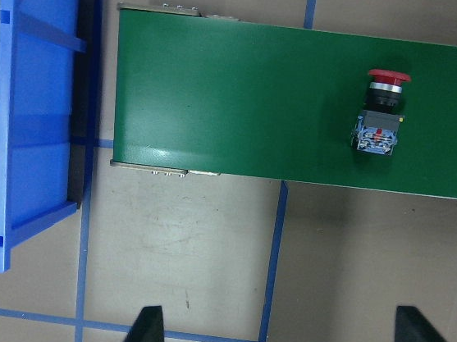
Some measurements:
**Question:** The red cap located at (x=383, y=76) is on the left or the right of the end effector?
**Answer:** To line up with the red cap located at (x=383, y=76), the gripper must shift right.

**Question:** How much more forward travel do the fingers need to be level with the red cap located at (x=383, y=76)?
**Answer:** Moving straight along its axis, the tool tip reaches the level of the red cap located at (x=383, y=76) after 218 millimetres.

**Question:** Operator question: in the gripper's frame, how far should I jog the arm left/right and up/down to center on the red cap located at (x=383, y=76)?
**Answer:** The in-plane displacement from the gripper axis to the red cap located at (x=383, y=76) amounts to 110 millimetres to the right and 129 millimetres up.

